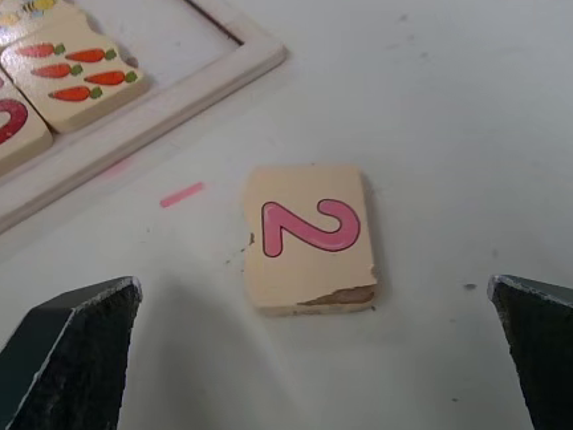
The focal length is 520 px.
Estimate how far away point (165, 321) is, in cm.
10.8
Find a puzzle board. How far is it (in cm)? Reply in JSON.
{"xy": [199, 51], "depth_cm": 14.6}
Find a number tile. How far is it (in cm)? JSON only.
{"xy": [308, 256], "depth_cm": 11.0}
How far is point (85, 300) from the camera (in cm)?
8.3
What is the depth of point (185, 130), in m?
0.134
